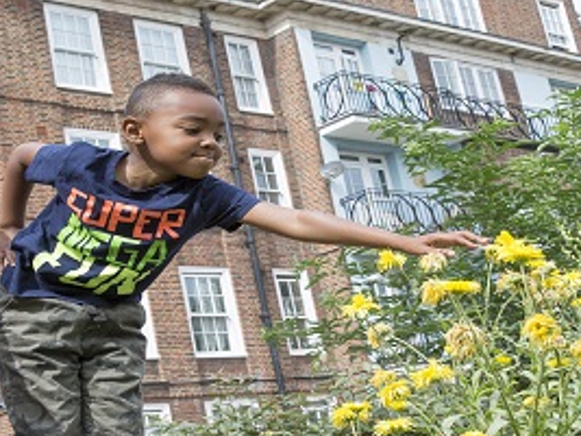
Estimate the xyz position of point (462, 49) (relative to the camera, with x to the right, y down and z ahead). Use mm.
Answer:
(3849, -3761, 26366)

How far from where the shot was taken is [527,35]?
28.6m

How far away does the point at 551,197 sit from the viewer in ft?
26.3

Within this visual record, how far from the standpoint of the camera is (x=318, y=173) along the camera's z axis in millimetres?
22255

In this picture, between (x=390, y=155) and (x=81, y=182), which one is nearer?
(x=81, y=182)

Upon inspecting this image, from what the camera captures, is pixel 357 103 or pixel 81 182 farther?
pixel 357 103

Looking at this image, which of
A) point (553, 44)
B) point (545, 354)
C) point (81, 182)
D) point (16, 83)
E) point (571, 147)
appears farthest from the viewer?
point (553, 44)

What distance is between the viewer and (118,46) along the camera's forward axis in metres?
21.1

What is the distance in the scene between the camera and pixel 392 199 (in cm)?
2332

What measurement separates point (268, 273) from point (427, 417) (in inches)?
737

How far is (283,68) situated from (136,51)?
3169mm

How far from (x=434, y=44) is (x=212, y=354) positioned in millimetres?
9509

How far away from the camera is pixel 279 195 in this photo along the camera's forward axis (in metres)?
22.4

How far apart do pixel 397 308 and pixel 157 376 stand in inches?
468

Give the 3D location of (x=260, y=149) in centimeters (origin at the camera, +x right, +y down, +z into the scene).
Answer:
(-58, -130, 2249)

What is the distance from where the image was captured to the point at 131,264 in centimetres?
316

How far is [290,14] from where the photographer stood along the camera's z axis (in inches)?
907

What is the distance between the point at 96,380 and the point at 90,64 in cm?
1806

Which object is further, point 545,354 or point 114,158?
point 114,158

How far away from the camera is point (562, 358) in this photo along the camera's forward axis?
2.66 meters

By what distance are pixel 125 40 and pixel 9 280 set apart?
60.7ft

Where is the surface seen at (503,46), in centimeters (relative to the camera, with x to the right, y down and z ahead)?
(487, -389, 2688)

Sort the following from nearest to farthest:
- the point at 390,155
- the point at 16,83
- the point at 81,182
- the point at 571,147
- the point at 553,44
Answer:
the point at 81,182
the point at 571,147
the point at 16,83
the point at 390,155
the point at 553,44
